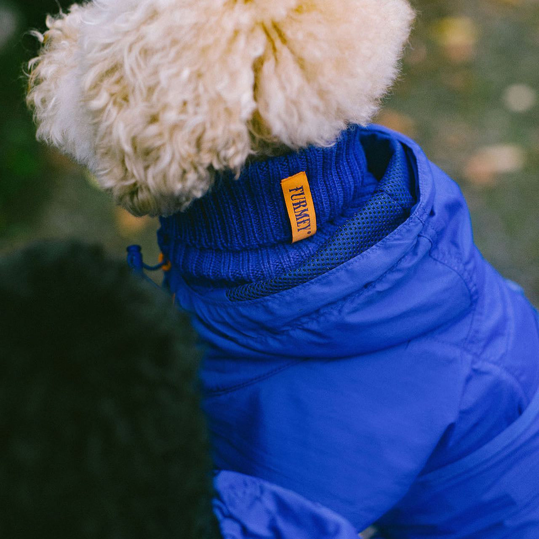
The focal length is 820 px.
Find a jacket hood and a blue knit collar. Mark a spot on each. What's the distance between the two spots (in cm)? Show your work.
Jacket hood: pixel (354, 286), depth: about 43.7 cm
Blue knit collar: pixel (261, 213), depth: about 44.6 cm
Difference across the image: about 6.3 cm
Depth difference = 44.6 - 43.7 = 0.9 cm
Distance = sqrt(difference across the image^2 + depth difference^2) = sqrt(6.3^2 + 0.9^2) = 6.4 cm
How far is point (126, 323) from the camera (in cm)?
30.6
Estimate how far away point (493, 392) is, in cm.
46.0
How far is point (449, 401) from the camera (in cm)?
44.6
